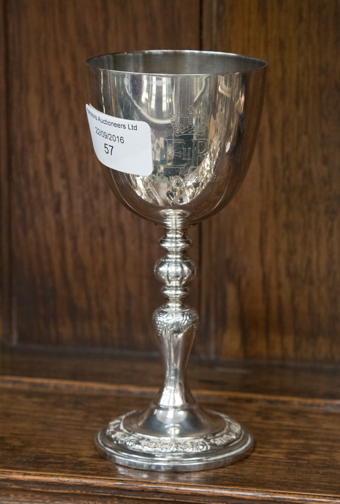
How long is the silver goblet at (176,202) in actual size, in m? Digits only.
0.165

Not the length, the width: how wide is the silver pedestal, in m? Digits only.
0.063

I'd like the real length of the rim of goblet at (179,52), please. In m, please. Digits only.
0.074

How far is the silver pedestal from me, looking through this camera, in m? Digits only.
0.407

What is the true 3D distance from the silver pedestal at (173,401) to the rim of goblet at (179,52), in m? Digits only.
0.151

